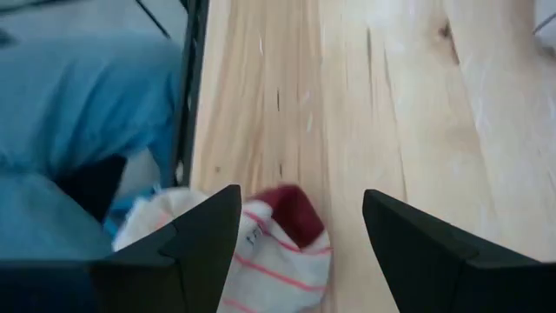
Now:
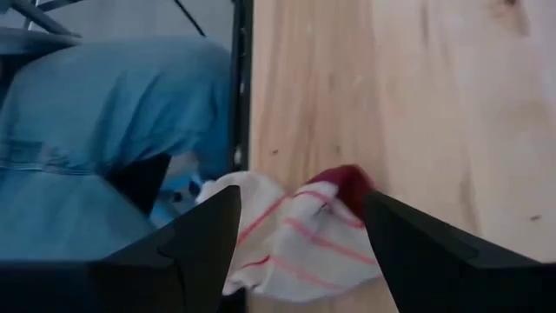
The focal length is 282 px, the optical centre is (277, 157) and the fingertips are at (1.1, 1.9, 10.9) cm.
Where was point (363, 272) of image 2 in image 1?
[298, 299]
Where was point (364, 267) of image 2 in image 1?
[300, 294]
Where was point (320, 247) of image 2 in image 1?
[254, 274]
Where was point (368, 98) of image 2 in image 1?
[314, 115]
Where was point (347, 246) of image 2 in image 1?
[282, 272]
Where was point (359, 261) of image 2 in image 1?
[295, 287]
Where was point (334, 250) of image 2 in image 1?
[269, 277]
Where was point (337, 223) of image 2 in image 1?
[274, 245]
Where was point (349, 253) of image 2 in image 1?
[285, 279]
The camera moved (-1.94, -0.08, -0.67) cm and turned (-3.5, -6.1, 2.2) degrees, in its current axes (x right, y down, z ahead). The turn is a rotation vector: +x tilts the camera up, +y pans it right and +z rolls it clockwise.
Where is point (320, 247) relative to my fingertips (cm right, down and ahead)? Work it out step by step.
In image 1: (254, 274)
Lens distortion: small
Without the rotation = (254, 274) rotated by (3.5, 6.1, -2.2) degrees = (288, 254)
Disparity in x = 288 - 320 = -32 px
Pixels from centre = 288 - 277 = 11 px
Depth = (focal length * move right - pixels from centre * move ahead) / disparity = (282 * (-1.94) - 11 * (-0.67)) / (-32) = (-547.08 - (-7.37)) / (-32) = -539.71 / (-32) = 16.9 cm
Right of the camera = (x - centre x) * depth / focal length = (320 - 277) * 16.9 / 282 = 2.6 cm
Down from the camera = (y - centre y) * depth / focal length = (247 - 157) * 16.9 / 282 = 5.4 cm
From the fingertips = (right, down, depth) - fingertips = (2.6, 5.4, 16.9) - (1.1, 1.9, 10.9) = (1.5, 3.5, 6.0) cm
Would the fingertips close on that exact spot? no
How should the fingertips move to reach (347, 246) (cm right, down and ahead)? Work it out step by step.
In image 1: (282, 272)
Lens distortion: small
Without the rotation = (282, 272) rotated by (3.5, 6.1, -2.2) degrees = (316, 252)
Disparity in x = 316 - 347 = -31 px
Pixels from centre = 316 - 277 = 39 px
Depth = (focal length * move right - pixels from centre * move ahead) / disparity = (282 * (-1.94) - 39 * (-0.67)) / (-31) = (-547.08 - (-26.13)) / (-31) = -520.95 / (-31) = 16.8 cm
Right of the camera = (x - centre x) * depth / focal length = (347 - 277) * 16.8 / 282 = 4.2 cm
Down from the camera = (y - centre y) * depth / focal length = (246 - 157) * 16.8 / 282 = 5.3 cm
From the fingertips = (right, down, depth) - fingertips = (4.2, 5.3, 16.8) - (1.1, 1.9, 10.9) = (3.1, 3.4, 5.9) cm
Would the fingertips close on that exact spot? no
